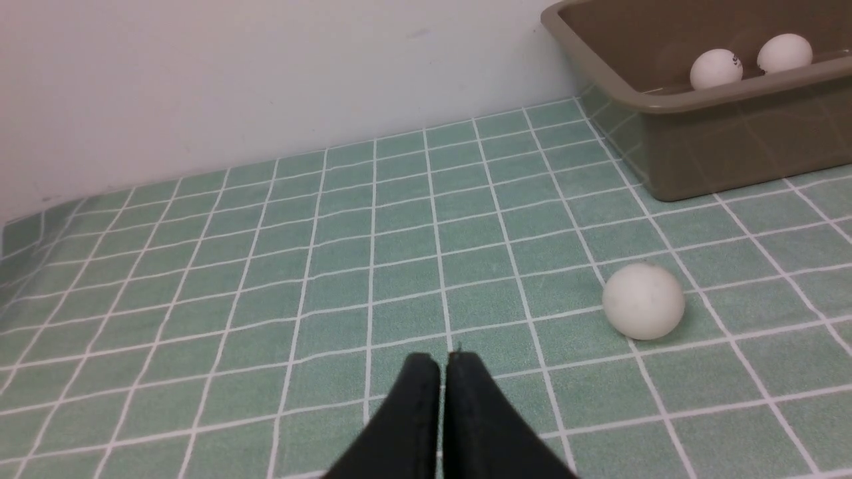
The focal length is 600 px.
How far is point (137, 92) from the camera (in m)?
0.517
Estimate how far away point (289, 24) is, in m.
0.495
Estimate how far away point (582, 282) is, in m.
0.358
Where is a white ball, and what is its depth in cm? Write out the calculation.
Pixel: (643, 291)
Edge pixels: (615, 273), (671, 329)
Span in pixels = sqrt((671 - 615)**2 + (329 - 273)**2) = 79 px
True span ~ 3.9 cm
Distance = focal length * true span / span in pixels = 600 * 3.9 / 79 = 29.6 cm
